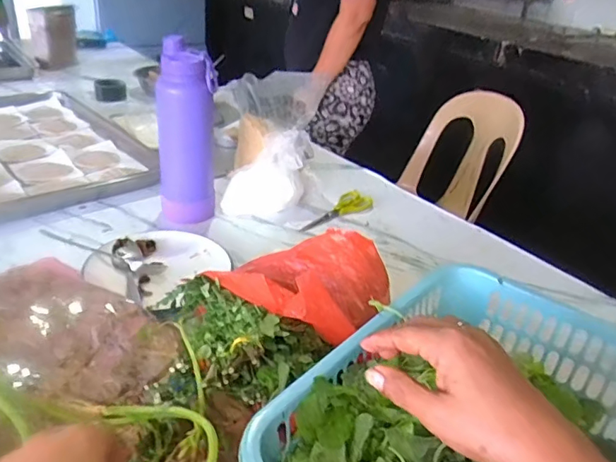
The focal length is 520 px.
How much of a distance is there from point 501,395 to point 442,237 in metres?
0.760

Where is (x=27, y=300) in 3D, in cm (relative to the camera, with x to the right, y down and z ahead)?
(-29.4, 7.3, 54.6)

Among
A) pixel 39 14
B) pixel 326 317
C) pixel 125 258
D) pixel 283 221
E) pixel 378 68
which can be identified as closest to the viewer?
pixel 326 317

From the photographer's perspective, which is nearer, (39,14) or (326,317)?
(326,317)

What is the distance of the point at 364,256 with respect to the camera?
649 mm

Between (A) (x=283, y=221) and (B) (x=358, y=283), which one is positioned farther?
(A) (x=283, y=221)

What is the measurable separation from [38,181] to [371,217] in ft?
2.102

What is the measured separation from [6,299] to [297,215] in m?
0.562

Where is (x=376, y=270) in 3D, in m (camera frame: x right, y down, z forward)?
(0.085, 0.049, 0.650)

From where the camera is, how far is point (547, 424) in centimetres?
29.8

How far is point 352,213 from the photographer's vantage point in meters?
1.016

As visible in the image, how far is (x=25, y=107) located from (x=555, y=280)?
4.226 ft

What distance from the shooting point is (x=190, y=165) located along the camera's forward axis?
0.898m

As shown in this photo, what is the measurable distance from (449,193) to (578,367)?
1183 mm

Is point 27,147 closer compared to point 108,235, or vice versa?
point 108,235

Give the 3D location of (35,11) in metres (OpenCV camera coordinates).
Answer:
(-0.906, -0.729, 1.737)

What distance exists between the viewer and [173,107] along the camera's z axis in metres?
0.855

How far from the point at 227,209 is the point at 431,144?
39.74 inches

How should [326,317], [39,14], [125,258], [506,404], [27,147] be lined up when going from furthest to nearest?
[39,14] > [27,147] > [125,258] > [326,317] > [506,404]

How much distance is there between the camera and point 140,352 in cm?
53.2

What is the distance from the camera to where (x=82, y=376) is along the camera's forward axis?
19.97 inches

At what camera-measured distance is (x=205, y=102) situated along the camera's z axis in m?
0.862

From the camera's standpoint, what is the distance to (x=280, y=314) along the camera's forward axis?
537 millimetres
